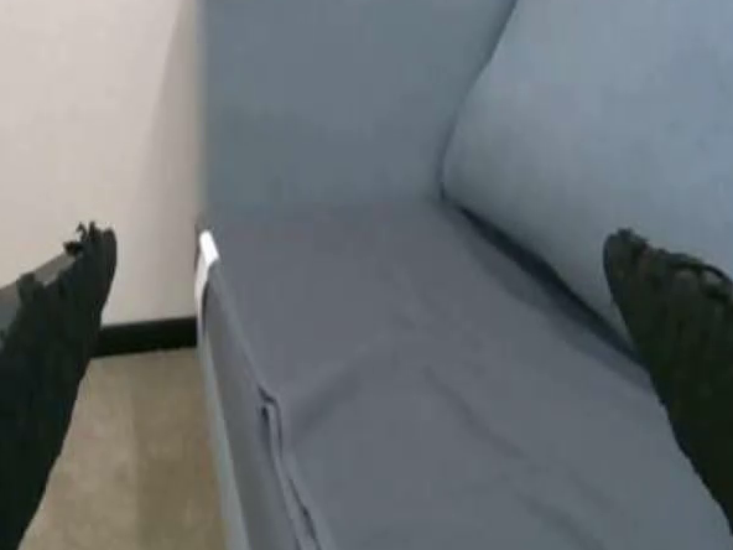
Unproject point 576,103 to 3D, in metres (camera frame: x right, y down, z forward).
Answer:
(0.254, -0.157, 0.751)

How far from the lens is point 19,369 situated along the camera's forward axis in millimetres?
87

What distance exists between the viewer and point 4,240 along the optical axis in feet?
3.211

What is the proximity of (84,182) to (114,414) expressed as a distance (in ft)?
0.996

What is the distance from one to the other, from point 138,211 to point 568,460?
0.813 m

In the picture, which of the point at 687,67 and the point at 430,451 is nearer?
the point at 430,451

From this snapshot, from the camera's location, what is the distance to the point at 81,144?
0.982 metres

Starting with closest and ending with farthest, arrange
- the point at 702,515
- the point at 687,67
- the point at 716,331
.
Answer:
1. the point at 716,331
2. the point at 702,515
3. the point at 687,67

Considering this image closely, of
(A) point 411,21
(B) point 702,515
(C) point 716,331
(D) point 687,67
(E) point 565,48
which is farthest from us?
(A) point 411,21

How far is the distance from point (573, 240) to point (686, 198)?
0.135 m

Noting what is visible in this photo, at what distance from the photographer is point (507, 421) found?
0.541m

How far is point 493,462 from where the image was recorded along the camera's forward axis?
497 millimetres

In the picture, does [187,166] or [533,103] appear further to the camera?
[187,166]

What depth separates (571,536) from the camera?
0.444m

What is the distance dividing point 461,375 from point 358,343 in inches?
4.04

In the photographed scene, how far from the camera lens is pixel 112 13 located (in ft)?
3.087

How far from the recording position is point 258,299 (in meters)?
0.660

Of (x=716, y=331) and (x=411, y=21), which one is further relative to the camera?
(x=411, y=21)

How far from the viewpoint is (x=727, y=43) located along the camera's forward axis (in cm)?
61.3

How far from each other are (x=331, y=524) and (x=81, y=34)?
79.9 centimetres

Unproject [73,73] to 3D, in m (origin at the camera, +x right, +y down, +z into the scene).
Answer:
(-0.481, -0.249, 0.946)

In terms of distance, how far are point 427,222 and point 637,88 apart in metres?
0.331

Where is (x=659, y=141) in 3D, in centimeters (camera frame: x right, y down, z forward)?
(30.0, -10.3, 64.2)
